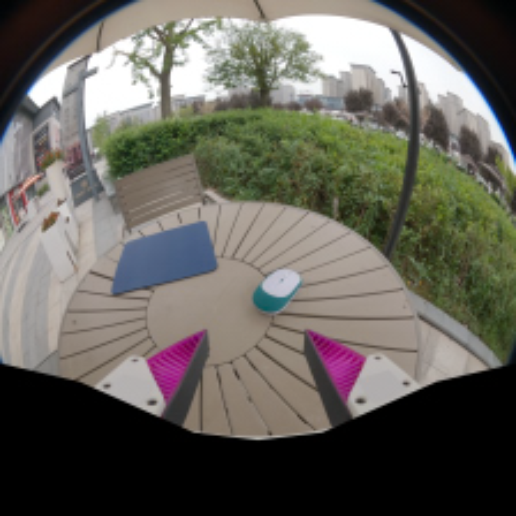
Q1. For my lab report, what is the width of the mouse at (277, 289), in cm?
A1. Somewhere near 5.1 cm.

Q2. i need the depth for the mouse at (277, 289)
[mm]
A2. It's about 329 mm away.

